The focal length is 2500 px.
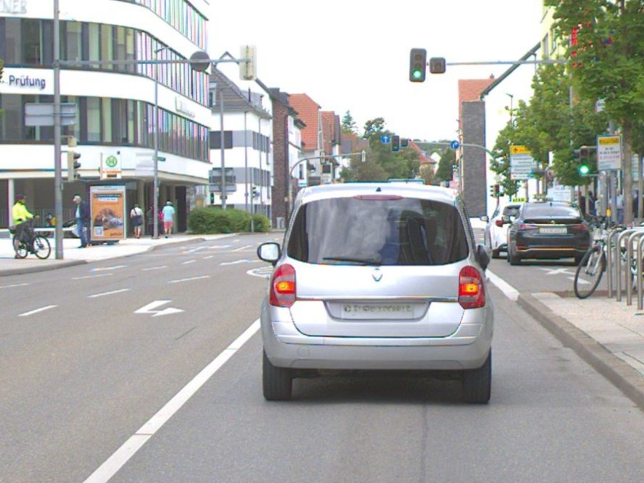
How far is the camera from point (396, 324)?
673 inches

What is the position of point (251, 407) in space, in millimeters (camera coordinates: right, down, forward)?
(-502, 1184, 17960)

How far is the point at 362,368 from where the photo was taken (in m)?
17.0

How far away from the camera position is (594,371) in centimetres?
2196

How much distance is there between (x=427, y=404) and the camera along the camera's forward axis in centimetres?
1828

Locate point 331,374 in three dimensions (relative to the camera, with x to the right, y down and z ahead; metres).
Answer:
(0.07, 0.90, 17.07)

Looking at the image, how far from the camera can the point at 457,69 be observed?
7630 centimetres

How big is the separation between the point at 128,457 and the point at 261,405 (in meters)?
3.60

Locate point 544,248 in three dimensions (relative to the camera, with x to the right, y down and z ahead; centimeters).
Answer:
(493, 15, 5534)

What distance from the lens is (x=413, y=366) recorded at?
55.8ft

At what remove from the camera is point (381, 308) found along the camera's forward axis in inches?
670

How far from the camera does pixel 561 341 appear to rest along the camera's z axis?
86.6ft

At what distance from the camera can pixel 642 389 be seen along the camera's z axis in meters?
19.2
